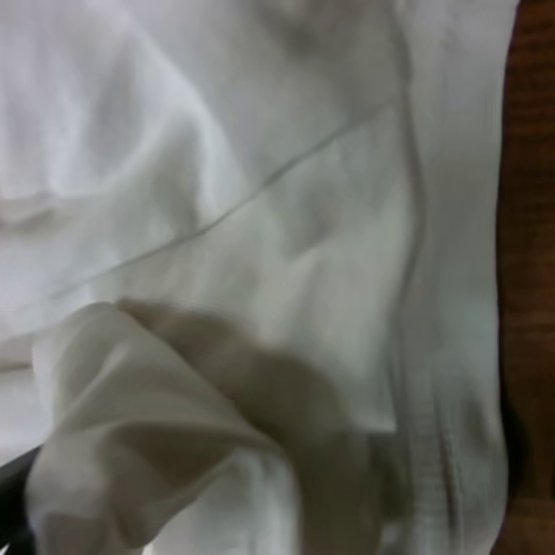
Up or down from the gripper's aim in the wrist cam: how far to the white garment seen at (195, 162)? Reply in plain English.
In gripper coordinates, the vertical delta from the gripper's pointing axis to the white garment seen at (195, 162) is 51 mm up.
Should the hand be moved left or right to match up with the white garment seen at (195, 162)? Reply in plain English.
The white garment seen at (195, 162) is positioned to the gripper's left.
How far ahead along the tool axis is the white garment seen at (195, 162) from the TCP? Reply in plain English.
The approach depth from the fingertips to the white garment seen at (195, 162) is about 28 mm.
